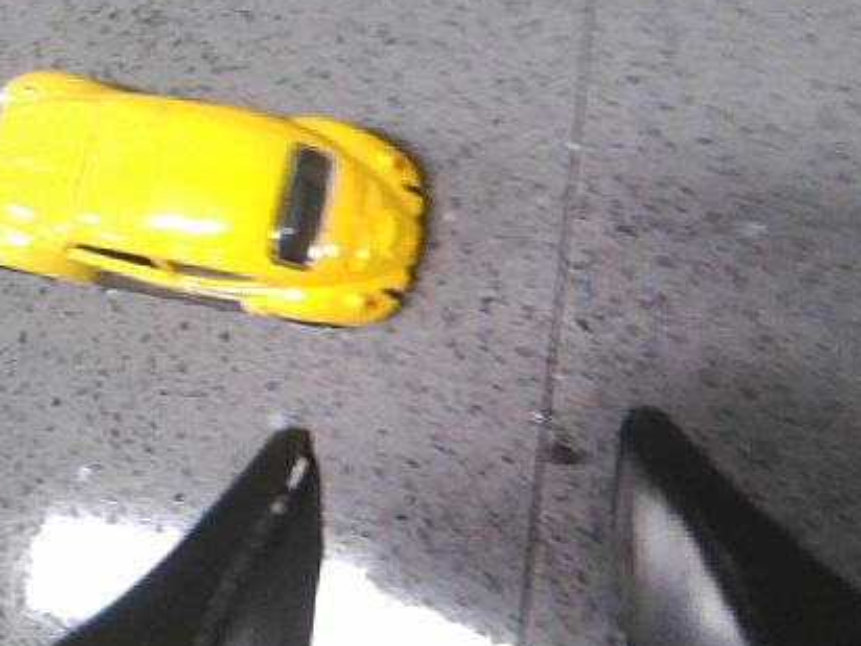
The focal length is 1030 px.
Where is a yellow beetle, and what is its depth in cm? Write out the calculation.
Location: (113, 187)
Edges: (178, 293), (212, 103)
Span in the image = sqrt((212 - 178)^2 + (293 - 103)^2) = 193 px
Actual span: about 4.2 cm
Distance from the camera = focal length * actual span / span in the image = 1030 * 4.2 / 193 = 22.4 cm
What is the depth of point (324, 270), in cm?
22.0
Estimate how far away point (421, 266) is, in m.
0.245
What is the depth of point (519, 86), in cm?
25.2
